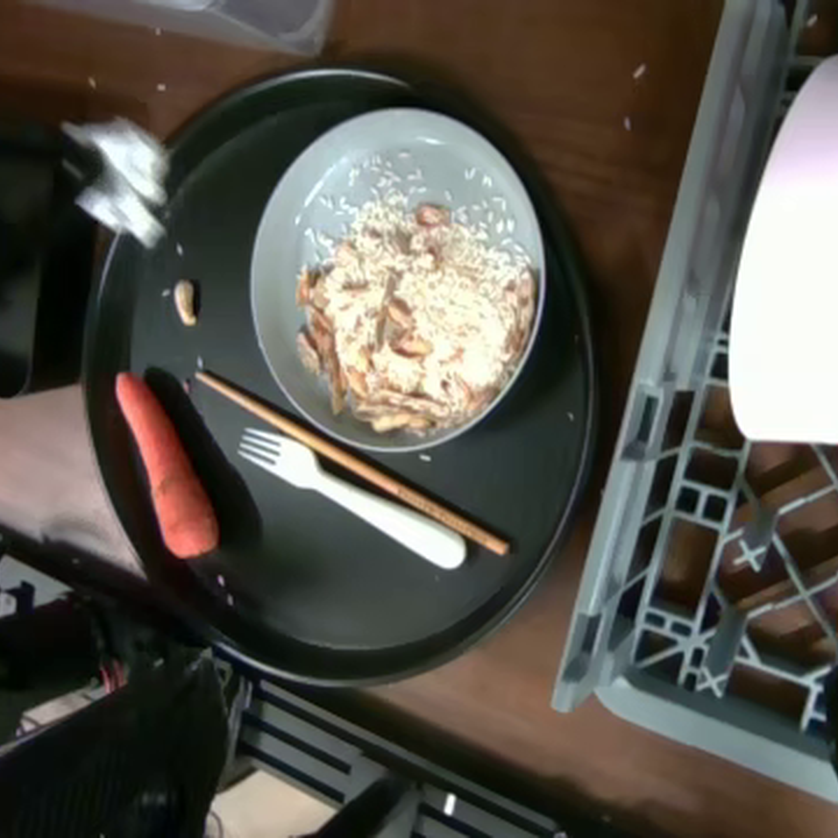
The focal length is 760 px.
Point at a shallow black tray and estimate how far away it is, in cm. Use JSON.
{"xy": [313, 594], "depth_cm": 47.2}
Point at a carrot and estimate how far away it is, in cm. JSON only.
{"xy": [182, 508], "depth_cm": 47.5}
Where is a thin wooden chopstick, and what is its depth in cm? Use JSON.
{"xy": [343, 457], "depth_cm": 45.3}
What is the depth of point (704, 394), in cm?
36.2
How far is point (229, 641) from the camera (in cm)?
47.9
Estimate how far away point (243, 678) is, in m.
0.475
